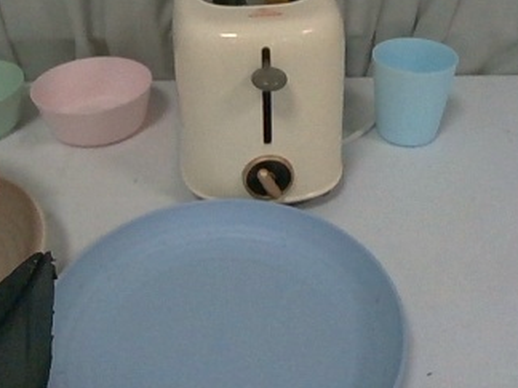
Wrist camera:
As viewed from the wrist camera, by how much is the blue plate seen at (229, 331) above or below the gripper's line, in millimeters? down: 259 mm
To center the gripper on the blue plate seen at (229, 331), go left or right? left
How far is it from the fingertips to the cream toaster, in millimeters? 354 mm
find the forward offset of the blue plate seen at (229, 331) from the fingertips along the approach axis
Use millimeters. 211 mm
